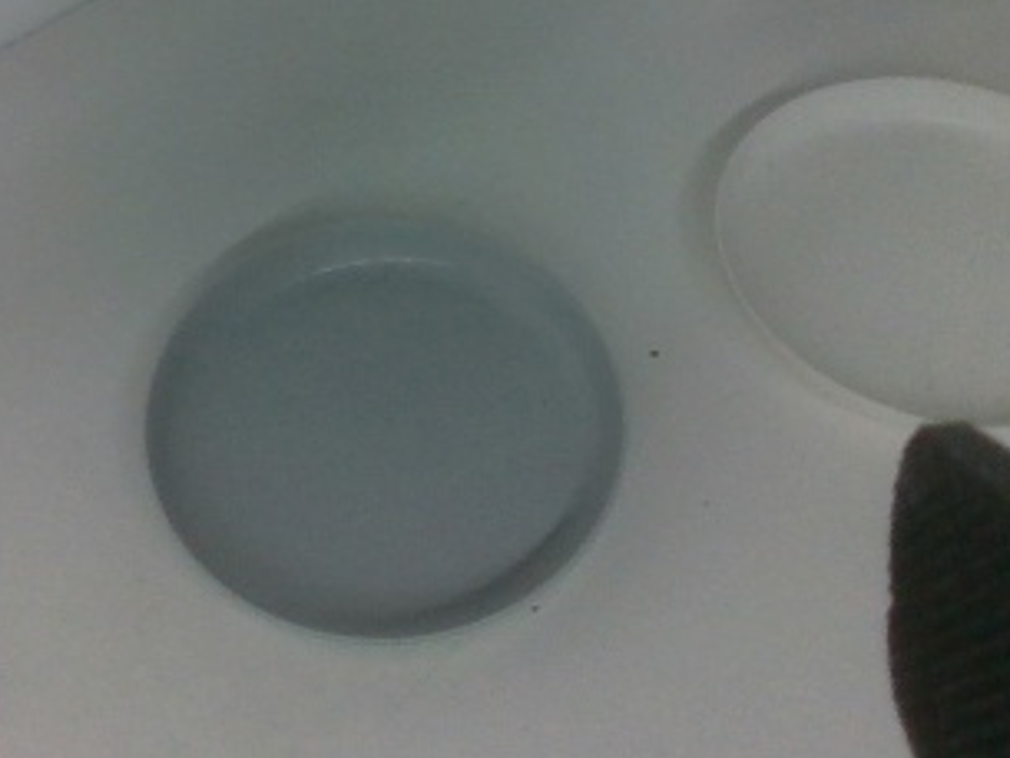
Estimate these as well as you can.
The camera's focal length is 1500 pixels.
I want to know how far the white bowl at (938,243) is from the camera. Use cm. 63.7
Looking at the grey bowl at (385,428), how wide is it? Use cm. 18.6
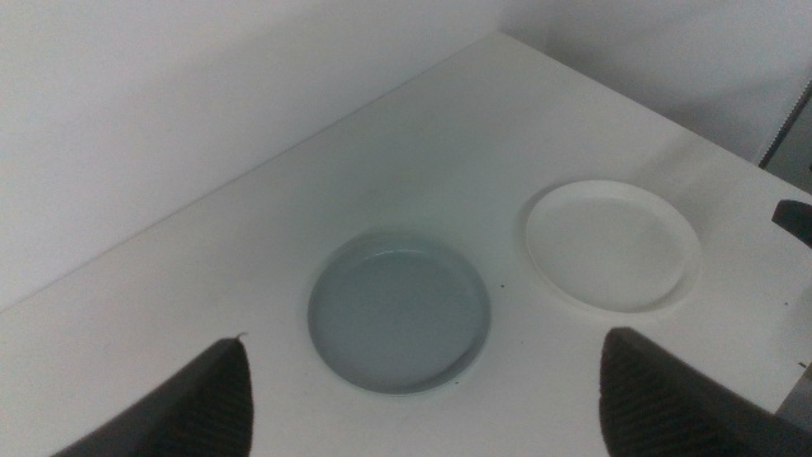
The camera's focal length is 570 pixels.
I want to know how far the white bowl at (613,244) is from the camera. Use cm. 63.7
